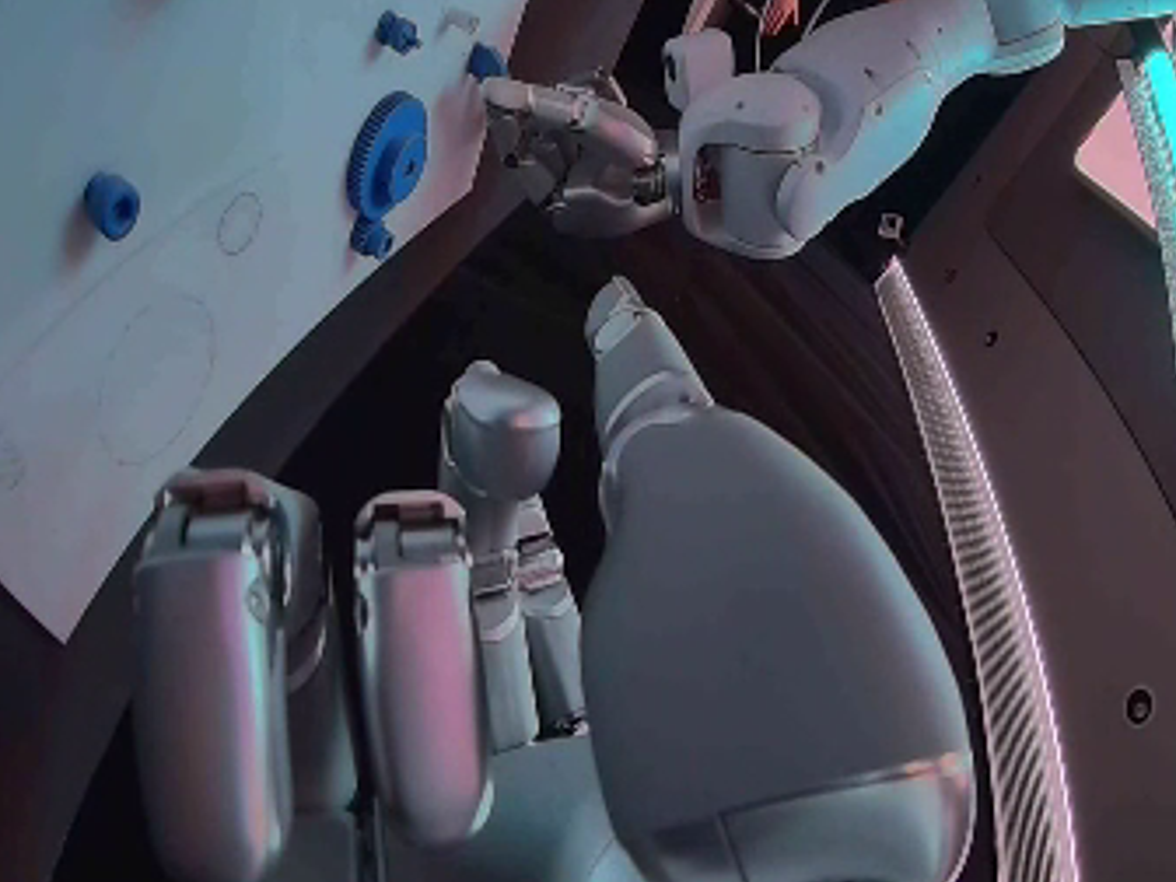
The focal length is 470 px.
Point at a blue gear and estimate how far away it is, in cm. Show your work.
Location: (390, 152)
Endpoints: (369, 217), (410, 94)
Size in the image = √((410 − 369)² + (217 − 94)²) = 130 px
Physical size ≈ 5.8 cm
Depth = focal length × physical size / size in the image = 470 × 5.8 / 130 = 21.0 cm
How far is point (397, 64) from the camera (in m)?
0.20
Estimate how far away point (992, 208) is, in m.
1.83
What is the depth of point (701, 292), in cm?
130.7
